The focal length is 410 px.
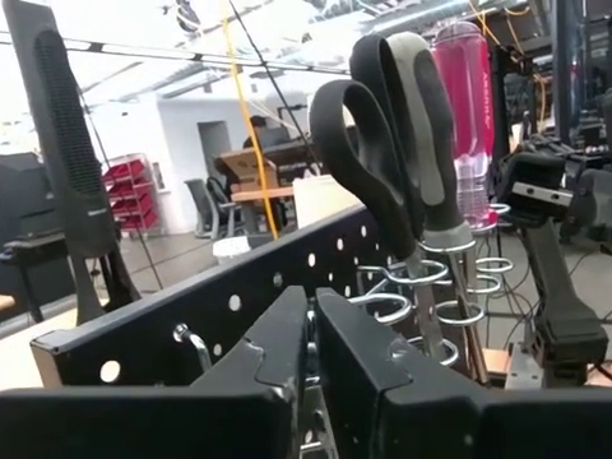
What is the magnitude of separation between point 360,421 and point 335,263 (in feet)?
0.43

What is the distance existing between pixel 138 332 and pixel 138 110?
579.0 centimetres

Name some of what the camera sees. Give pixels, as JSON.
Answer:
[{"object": "clear pink-handled screwdriver", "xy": [466, 107]}]

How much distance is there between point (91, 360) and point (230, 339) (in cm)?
4.8

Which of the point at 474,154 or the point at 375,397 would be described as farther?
the point at 474,154

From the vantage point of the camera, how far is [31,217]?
278.7cm

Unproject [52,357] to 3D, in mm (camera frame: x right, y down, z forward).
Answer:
(-68, 35, 106)

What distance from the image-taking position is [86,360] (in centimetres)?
11.1

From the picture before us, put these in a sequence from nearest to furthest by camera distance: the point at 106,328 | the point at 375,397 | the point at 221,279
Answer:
the point at 375,397, the point at 106,328, the point at 221,279

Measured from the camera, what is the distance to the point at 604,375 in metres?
0.65

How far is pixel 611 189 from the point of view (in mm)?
348

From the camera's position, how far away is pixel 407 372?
6.2 centimetres

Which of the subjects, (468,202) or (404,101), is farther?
(468,202)

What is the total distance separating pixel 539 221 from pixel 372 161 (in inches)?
11.89

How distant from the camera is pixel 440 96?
181mm

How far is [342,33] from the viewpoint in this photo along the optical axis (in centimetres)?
516.4

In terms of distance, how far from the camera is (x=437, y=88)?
181 mm

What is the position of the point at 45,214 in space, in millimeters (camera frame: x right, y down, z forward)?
(-1846, -105, 2784)
